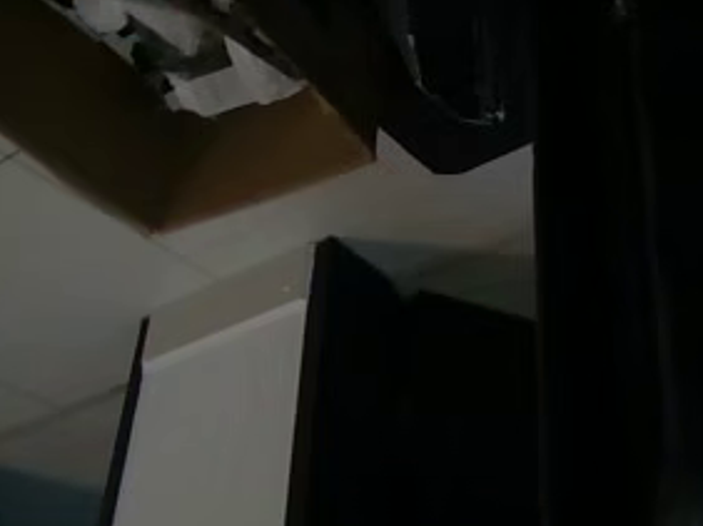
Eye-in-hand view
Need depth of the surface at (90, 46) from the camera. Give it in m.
Approximately 0.831 m.
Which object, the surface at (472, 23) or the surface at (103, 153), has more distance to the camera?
The surface at (103, 153).
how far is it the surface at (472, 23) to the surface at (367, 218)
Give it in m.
Approximately 0.988 m.
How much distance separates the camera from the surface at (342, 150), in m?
Approximately 0.779 m.
